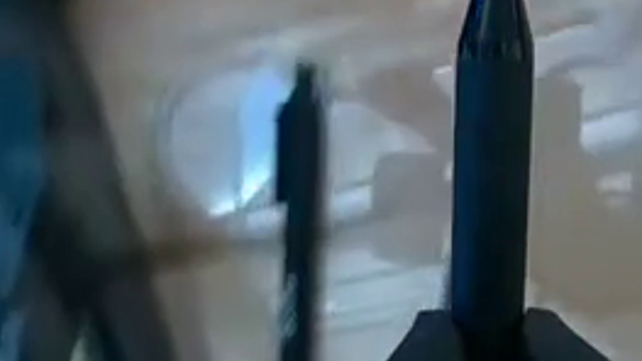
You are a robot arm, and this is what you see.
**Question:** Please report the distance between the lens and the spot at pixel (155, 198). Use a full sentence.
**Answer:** Seen from the camera, the spot at pixel (155, 198) lies at a depth of 264 mm.

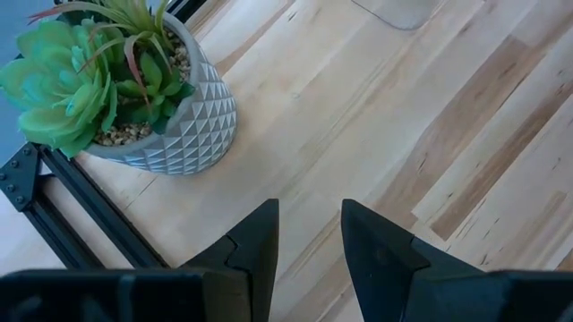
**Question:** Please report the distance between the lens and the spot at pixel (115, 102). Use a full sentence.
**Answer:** Seen from the camera, the spot at pixel (115, 102) lies at a depth of 200 mm.

